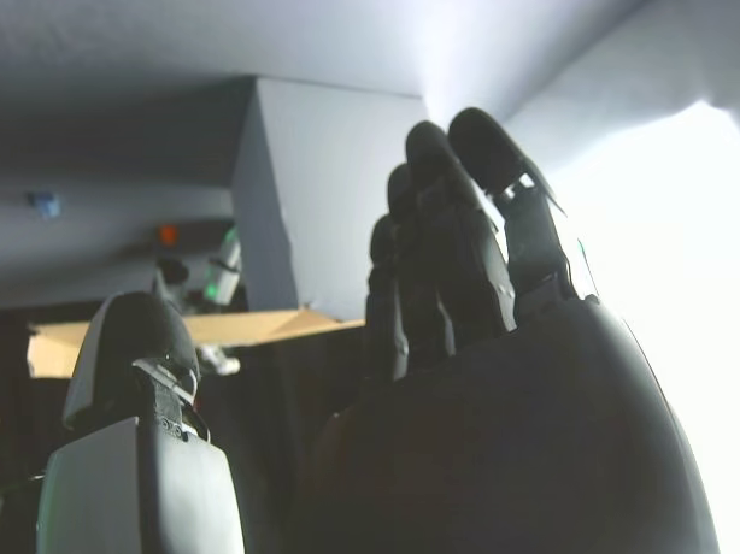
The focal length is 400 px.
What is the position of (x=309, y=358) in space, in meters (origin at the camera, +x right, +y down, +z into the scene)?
(-0.146, 0.197, 0.964)

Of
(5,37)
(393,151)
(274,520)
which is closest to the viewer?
(5,37)

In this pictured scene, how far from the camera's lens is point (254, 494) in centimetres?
89.3

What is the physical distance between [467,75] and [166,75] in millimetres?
225

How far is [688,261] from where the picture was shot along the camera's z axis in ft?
0.842

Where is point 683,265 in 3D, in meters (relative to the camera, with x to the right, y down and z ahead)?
(0.218, -0.008, 0.260)

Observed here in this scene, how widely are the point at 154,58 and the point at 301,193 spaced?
118 millimetres

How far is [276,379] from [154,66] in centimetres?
78.9

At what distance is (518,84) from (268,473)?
90.4 centimetres

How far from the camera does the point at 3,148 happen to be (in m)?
0.321

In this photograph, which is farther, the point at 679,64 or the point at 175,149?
the point at 175,149

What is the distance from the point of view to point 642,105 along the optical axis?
281 millimetres

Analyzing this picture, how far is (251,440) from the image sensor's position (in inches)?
36.41

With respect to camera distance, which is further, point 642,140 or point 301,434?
point 301,434

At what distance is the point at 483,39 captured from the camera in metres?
0.297

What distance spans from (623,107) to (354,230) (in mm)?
226

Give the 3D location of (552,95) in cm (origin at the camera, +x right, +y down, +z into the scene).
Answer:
(16.7, -16.6, 36.1)

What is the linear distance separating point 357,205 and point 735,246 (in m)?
0.248

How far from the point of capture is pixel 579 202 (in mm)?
339

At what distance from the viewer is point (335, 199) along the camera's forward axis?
0.947ft

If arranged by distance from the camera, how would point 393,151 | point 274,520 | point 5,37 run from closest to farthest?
point 5,37 < point 393,151 < point 274,520

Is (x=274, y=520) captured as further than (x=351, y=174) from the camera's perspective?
Yes

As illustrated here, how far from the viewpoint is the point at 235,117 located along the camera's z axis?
1.092 feet
